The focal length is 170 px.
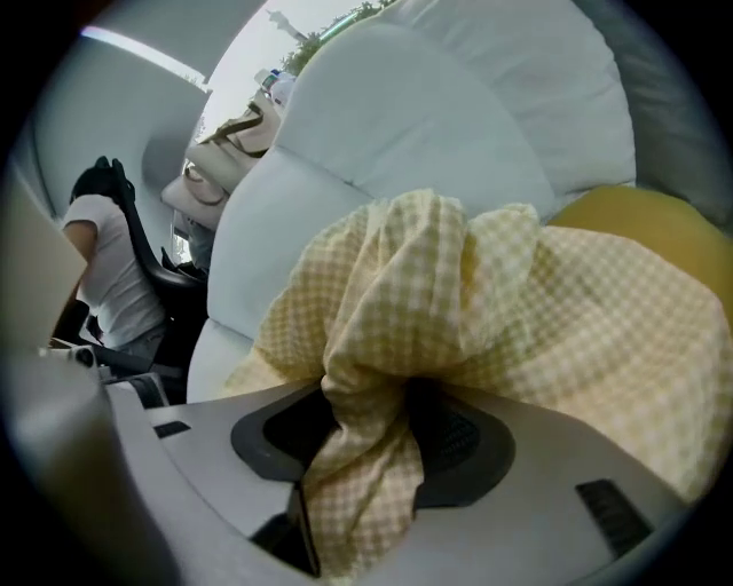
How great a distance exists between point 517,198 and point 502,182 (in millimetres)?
19

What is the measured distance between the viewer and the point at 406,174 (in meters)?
0.133

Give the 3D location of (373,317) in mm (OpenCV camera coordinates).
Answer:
(2, 10, 75)

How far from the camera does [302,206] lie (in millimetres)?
147

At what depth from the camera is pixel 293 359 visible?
0.297ft

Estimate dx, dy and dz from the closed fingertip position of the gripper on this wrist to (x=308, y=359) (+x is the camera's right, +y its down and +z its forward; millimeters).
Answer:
(-27, -17, -17)

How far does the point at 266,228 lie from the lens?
151 millimetres

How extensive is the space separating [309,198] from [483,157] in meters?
0.161

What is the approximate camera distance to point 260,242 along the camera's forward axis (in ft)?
0.496

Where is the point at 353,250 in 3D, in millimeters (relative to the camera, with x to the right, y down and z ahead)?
(-8, -22, 83)

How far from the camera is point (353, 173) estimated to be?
0.490ft

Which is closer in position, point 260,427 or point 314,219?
point 260,427

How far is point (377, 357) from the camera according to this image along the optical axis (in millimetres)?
71

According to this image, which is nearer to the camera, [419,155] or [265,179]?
[419,155]

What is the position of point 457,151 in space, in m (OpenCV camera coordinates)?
(0.075, -0.121, 0.112)

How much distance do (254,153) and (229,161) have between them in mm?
87

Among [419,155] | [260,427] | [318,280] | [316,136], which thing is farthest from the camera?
[316,136]

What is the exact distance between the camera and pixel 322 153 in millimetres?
152

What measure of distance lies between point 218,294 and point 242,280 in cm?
5.9

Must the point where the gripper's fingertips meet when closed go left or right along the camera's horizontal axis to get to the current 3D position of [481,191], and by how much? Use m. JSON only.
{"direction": "right", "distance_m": 0.101}

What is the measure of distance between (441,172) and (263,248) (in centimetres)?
17.5

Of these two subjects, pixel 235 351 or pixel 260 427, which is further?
pixel 235 351

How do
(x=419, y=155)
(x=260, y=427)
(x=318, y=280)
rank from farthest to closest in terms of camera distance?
(x=419, y=155) > (x=318, y=280) > (x=260, y=427)

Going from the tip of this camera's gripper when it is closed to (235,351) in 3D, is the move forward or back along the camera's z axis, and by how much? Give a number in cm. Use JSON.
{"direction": "forward", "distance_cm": 5.4}

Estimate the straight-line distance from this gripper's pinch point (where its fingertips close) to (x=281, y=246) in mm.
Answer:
127

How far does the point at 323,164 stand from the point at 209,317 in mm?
252

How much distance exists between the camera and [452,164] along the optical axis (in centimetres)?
11.7
